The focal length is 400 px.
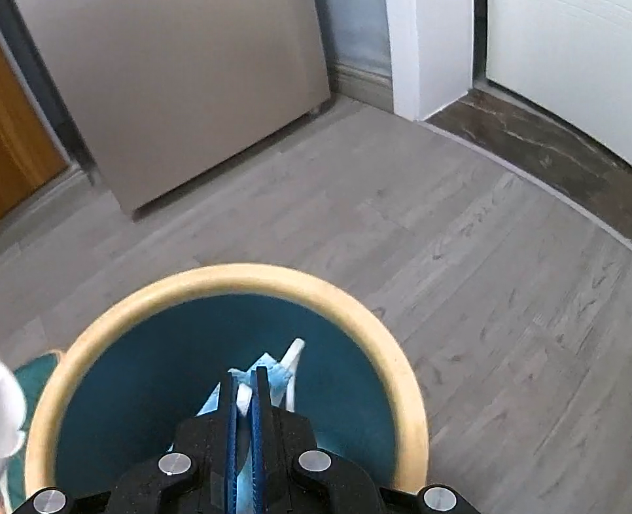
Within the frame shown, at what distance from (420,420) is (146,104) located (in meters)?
0.665

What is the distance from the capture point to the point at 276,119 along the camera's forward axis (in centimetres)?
85.3

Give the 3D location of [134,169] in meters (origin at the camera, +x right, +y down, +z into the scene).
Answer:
(-0.333, -0.170, 0.686)

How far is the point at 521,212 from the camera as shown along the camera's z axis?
670 mm

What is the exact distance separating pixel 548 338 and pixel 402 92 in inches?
24.35

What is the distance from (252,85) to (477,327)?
0.613 meters

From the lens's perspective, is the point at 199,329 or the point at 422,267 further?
the point at 422,267

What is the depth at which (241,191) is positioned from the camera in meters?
0.784

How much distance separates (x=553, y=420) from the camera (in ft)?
1.397

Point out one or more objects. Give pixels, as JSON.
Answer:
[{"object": "blue face mask", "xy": [277, 376]}]

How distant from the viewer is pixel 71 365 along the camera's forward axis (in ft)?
0.799

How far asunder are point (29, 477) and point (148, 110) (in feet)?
2.059

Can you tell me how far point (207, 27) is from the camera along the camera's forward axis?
631mm

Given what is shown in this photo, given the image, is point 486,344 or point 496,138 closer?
point 486,344

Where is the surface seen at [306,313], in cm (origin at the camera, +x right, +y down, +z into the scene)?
(-0.6, 3.9, 27.7)

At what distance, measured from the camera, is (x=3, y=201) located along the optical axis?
2.349 ft

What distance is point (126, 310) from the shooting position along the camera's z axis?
27.3cm

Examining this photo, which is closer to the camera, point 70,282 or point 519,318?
point 519,318
